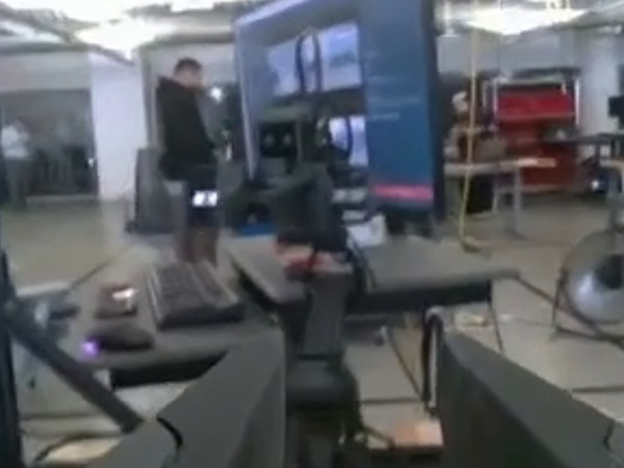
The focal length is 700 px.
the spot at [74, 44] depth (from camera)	4.55 m
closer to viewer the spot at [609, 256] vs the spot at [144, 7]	The spot at [609, 256]
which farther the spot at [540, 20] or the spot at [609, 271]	The spot at [540, 20]
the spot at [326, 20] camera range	1.23 m
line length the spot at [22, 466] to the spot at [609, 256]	3.68 m
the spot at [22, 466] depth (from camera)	0.79 m
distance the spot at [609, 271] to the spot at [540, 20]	1.97 m
